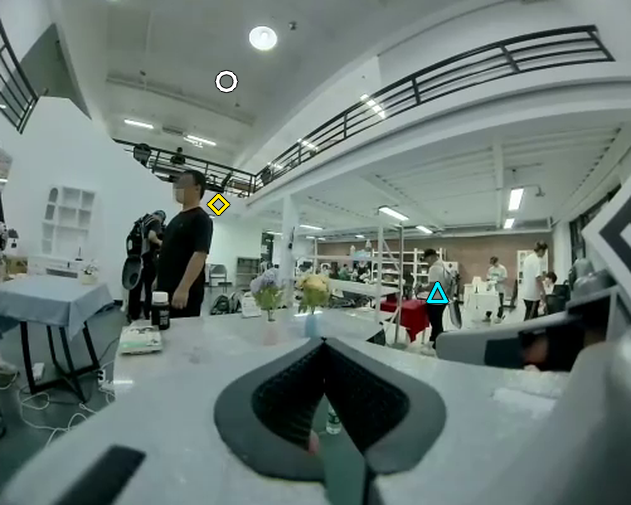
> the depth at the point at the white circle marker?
Depth: 3.62 m.
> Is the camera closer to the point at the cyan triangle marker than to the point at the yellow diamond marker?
Yes
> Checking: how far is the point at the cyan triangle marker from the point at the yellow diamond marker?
It comes to 5.43 m.
